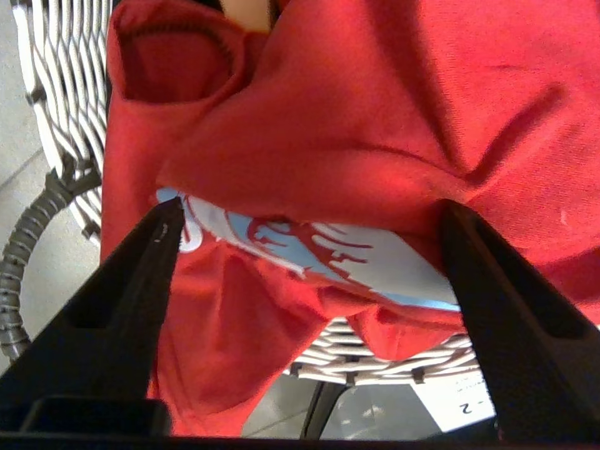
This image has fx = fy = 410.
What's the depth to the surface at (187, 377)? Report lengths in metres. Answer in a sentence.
The depth of the surface at (187, 377) is 0.213 metres.
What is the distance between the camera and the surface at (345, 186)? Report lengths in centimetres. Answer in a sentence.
The z-distance from the camera to the surface at (345, 186) is 12.7 centimetres.
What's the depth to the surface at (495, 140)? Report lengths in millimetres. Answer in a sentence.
The surface at (495, 140) lies at roughly 127 millimetres from the camera.
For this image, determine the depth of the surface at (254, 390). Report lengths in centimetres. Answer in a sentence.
From the lens, the surface at (254, 390) is about 20.6 centimetres away.
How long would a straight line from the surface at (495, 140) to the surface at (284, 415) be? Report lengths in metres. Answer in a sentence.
The distance from the surface at (495, 140) to the surface at (284, 415) is 0.700 metres.
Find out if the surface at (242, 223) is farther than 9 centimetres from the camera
Yes.
